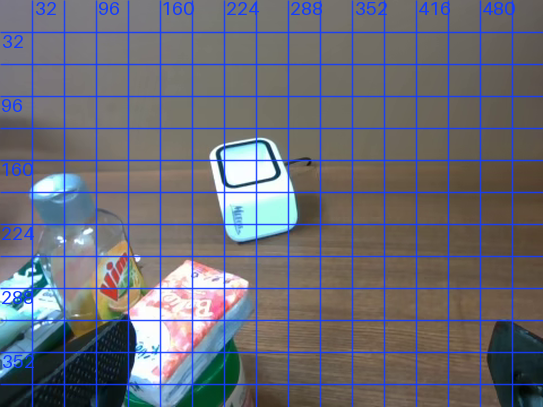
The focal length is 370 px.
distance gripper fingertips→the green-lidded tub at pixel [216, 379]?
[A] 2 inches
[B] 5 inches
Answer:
B
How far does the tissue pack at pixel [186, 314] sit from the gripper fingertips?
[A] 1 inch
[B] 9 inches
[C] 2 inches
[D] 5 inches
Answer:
D
